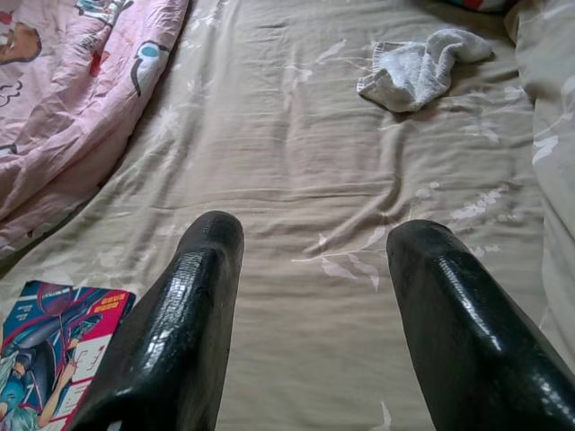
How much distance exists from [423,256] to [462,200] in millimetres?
392

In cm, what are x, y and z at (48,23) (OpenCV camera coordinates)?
(-55.8, -44.4, 83.7)

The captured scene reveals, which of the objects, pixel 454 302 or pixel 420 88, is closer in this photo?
pixel 454 302

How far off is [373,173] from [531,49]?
0.907 feet

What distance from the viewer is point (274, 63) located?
0.641 m

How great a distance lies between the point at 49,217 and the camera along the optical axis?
1.635ft

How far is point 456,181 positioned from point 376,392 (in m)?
0.267

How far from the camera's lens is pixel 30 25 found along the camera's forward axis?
84.6cm

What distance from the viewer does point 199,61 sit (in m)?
0.680

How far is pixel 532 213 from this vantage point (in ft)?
1.322

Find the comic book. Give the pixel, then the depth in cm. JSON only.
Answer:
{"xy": [56, 348], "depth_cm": 39.5}

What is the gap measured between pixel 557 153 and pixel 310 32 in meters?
0.469

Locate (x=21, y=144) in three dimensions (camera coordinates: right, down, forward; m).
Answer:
(-0.429, -0.113, 0.577)

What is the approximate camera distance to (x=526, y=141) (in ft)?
1.510

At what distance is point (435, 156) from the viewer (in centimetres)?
47.4

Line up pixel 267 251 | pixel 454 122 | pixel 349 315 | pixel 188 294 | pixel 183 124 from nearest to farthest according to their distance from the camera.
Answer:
1. pixel 188 294
2. pixel 349 315
3. pixel 267 251
4. pixel 454 122
5. pixel 183 124

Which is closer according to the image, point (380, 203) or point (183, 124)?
point (380, 203)

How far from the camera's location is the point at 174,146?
1.837 ft
